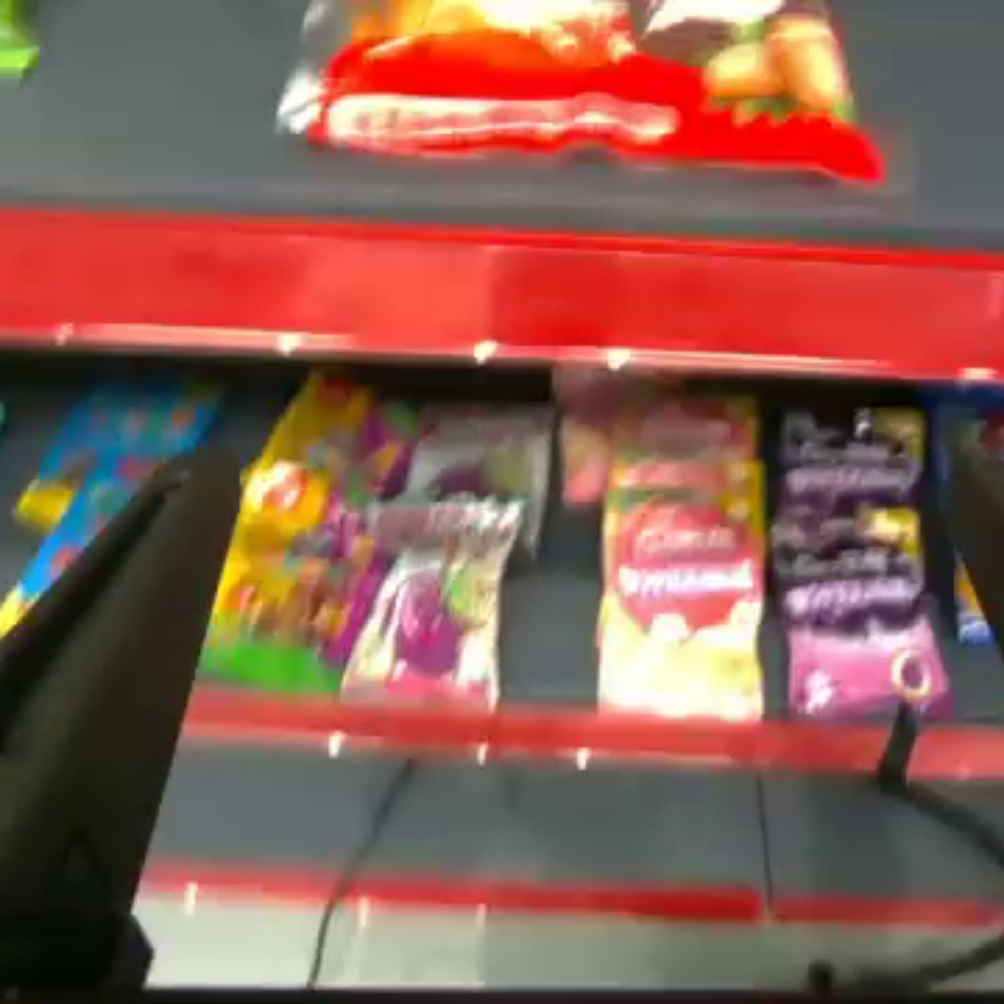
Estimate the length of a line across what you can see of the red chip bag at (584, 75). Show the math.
Physical size ≈ 15.9 cm
Edge pixels: (322, 61), (848, 91)
Size in pixels = √((848 - 322)² + (91 - 61)²) = 527 px
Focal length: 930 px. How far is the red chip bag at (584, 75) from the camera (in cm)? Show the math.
Depth = focal length · physical size / size in pixels = 930 · 15.9 / 527 = 28.1 cm
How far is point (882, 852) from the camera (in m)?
0.959
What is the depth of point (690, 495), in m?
0.659
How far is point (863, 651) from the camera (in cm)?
62.8
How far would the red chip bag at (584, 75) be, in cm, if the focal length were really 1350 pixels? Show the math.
Depth = focal length · physical size / size in pixels = 1350 · 15.9 / 527 = 40.7 cm
